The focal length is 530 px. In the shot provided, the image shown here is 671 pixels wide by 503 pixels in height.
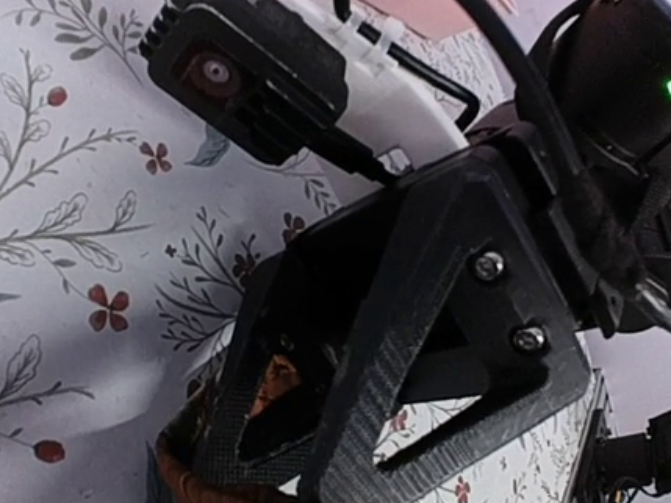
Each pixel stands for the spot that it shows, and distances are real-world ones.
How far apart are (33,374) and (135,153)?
7.7 centimetres

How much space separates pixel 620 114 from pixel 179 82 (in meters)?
0.140

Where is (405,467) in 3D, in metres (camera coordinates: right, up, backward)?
(0.014, -0.043, -0.098)

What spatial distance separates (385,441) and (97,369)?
13.5 cm

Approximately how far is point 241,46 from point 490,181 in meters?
0.067

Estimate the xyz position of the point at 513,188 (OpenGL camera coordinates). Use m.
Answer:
(0.044, 0.016, -0.126)

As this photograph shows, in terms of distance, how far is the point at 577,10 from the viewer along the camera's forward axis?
0.169 meters

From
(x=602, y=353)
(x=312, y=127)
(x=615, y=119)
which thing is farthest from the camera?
(x=602, y=353)

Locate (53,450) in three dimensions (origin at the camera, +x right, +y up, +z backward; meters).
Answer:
(-0.068, -0.047, -0.110)

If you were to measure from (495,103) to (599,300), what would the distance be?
1.705ft

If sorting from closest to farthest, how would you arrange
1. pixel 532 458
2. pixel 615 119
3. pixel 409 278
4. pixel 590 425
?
pixel 409 278
pixel 615 119
pixel 532 458
pixel 590 425

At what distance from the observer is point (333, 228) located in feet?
0.505

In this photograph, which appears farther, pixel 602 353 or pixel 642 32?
pixel 602 353

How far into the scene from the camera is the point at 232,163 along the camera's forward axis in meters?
0.195

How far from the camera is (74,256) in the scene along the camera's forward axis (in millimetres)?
131

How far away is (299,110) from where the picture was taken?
12.9cm

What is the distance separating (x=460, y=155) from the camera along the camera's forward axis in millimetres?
133

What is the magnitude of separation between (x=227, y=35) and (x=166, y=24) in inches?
0.66

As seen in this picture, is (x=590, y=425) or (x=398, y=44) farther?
(x=590, y=425)

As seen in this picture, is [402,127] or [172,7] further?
[402,127]

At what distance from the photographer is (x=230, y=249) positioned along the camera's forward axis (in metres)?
0.182

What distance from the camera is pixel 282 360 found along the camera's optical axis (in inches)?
6.05

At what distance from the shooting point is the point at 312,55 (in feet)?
0.429
